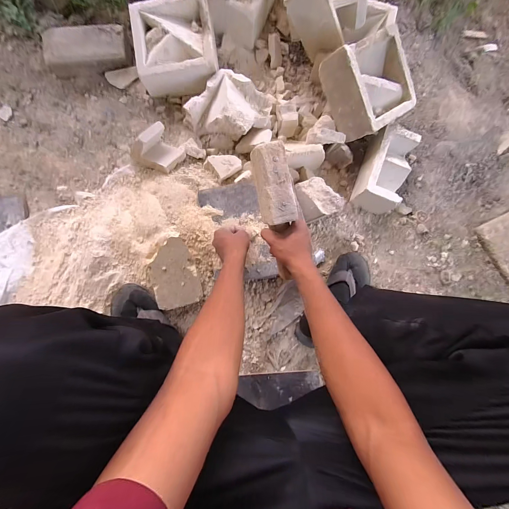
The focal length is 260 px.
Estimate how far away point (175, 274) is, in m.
0.57
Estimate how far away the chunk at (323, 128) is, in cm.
67.5
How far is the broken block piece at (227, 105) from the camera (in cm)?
69.6
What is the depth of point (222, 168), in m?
0.67
